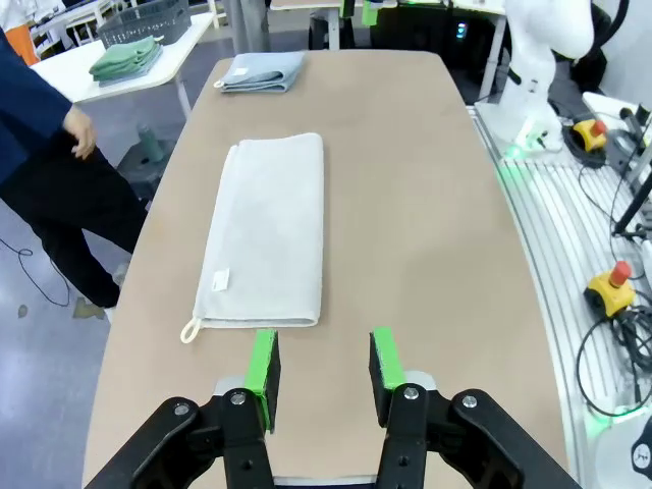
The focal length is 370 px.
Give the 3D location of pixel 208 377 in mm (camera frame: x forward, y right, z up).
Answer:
(415, -142, -153)

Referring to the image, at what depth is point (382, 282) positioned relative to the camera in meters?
0.483

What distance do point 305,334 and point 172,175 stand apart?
0.391 m

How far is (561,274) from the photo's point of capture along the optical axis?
25.01 inches

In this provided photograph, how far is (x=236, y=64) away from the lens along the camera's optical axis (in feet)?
2.714

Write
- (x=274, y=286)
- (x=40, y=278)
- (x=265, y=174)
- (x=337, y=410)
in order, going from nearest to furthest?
(x=337, y=410) < (x=274, y=286) < (x=265, y=174) < (x=40, y=278)

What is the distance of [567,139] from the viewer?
850 millimetres

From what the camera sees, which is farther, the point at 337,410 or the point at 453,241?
the point at 453,241

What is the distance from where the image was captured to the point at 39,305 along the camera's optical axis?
146.3 cm

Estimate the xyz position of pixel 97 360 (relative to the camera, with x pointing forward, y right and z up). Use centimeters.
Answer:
(131.3, -96.5, -46.3)

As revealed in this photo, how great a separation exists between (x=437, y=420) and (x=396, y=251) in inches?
16.58

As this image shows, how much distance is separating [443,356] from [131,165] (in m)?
1.401

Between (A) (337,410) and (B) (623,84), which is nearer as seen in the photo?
(A) (337,410)

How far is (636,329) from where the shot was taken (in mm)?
535

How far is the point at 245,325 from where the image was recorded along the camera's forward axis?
455 millimetres

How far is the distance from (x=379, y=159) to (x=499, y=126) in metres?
0.455

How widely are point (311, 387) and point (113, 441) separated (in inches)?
10.30

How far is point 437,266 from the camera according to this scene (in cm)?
49.3

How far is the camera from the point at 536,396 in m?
0.379

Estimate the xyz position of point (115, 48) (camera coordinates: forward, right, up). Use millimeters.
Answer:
(925, -671, 647)

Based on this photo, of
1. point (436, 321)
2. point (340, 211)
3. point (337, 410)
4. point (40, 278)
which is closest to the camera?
point (337, 410)

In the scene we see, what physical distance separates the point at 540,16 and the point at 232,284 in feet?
2.455

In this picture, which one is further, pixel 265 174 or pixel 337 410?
pixel 265 174
